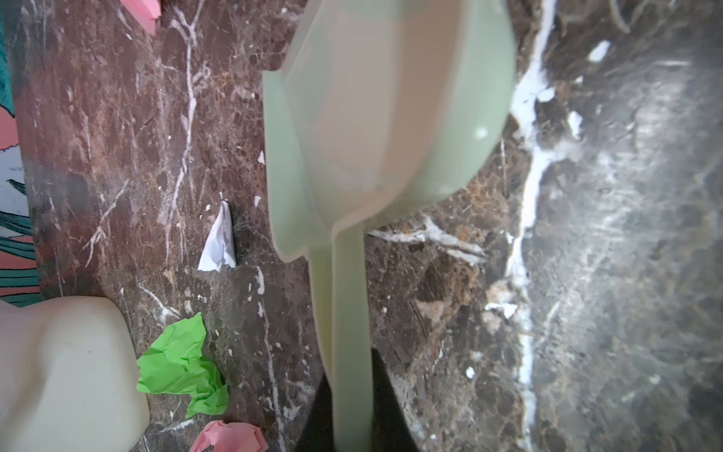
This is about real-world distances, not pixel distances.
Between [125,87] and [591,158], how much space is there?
34.0cm

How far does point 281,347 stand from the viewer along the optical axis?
19.3 centimetres

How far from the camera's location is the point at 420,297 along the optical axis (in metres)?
0.140

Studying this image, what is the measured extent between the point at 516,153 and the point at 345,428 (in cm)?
11.6

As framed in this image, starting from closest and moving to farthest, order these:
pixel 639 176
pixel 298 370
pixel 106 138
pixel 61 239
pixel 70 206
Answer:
pixel 639 176 < pixel 298 370 < pixel 106 138 < pixel 70 206 < pixel 61 239

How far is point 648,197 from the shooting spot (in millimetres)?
96

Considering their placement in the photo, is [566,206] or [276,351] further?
[276,351]

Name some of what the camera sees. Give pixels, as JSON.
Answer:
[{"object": "pale green dustpan", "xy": [390, 117]}]

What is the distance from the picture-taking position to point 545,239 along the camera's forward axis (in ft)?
0.367

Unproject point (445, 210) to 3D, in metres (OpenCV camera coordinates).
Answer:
(0.046, -0.004, 0.128)

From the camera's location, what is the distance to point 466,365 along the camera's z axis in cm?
13.5

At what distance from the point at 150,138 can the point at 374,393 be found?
265mm

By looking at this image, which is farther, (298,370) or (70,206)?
(70,206)

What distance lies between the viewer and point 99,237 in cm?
29.6

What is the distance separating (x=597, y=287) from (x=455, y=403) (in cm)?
9.0

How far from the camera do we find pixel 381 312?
15.2 cm

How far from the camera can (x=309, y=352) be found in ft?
0.596

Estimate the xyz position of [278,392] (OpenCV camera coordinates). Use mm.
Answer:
(-61, 130, 203)
